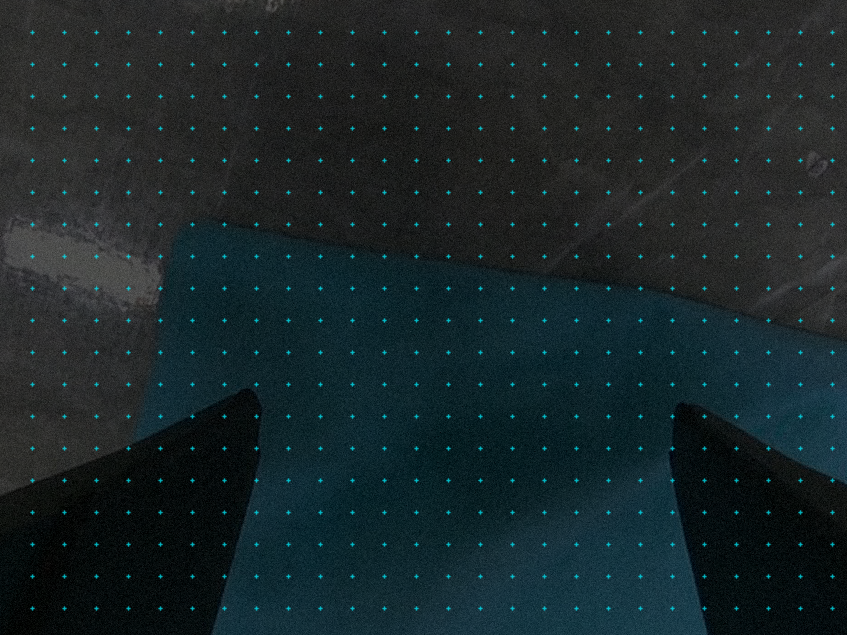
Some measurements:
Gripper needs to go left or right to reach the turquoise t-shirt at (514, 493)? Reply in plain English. It's right for the turquoise t-shirt at (514, 493).
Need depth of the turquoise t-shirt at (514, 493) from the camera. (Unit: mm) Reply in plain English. 198 millimeters.
